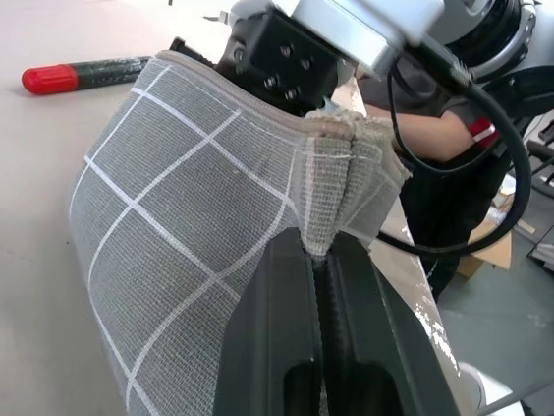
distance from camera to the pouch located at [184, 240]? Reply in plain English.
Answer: 12.2 centimeters from the camera.
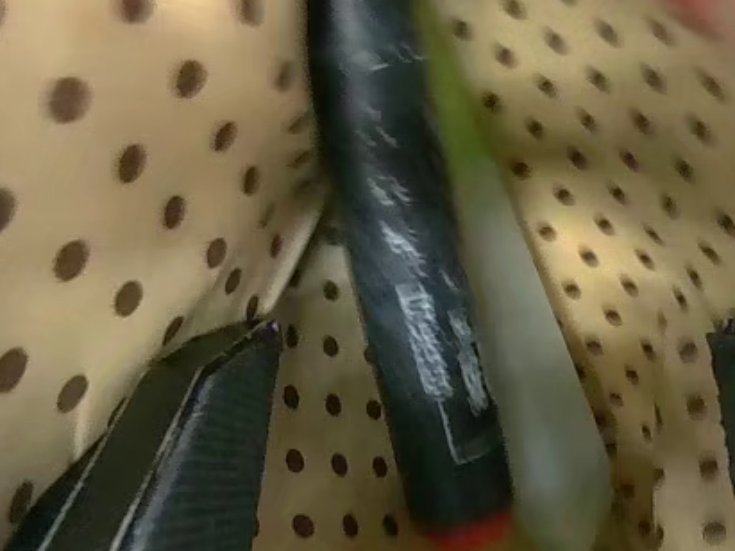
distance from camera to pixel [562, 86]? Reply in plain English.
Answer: 11.9 centimeters from the camera.
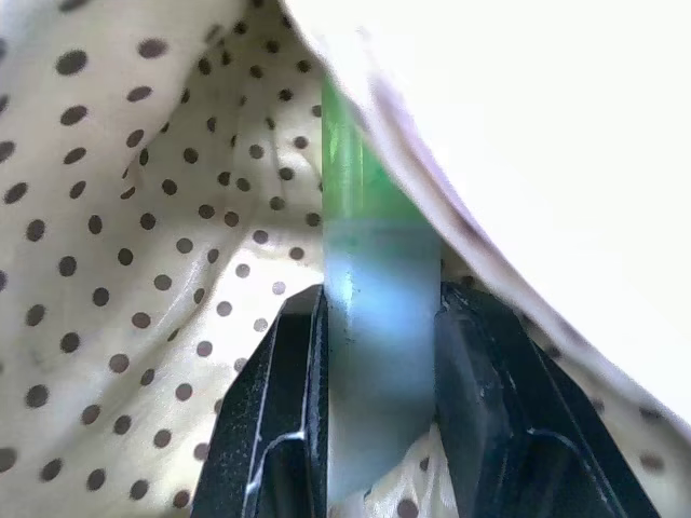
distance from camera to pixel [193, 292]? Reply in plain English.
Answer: 10.8 centimeters from the camera.
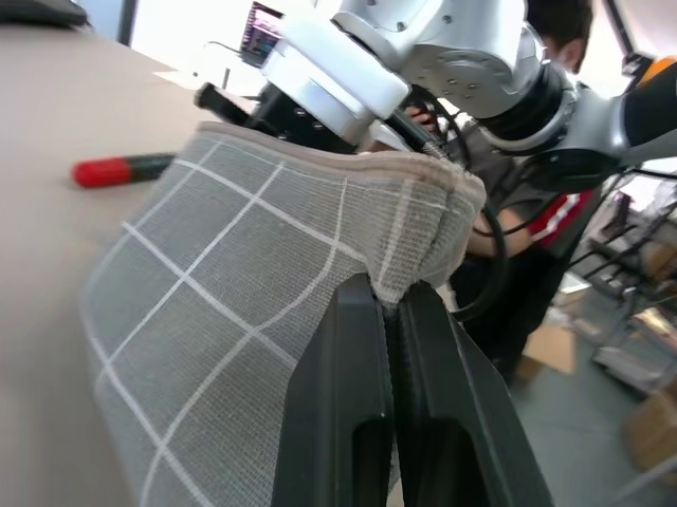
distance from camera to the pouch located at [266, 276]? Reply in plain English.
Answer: 12.6 centimeters from the camera.
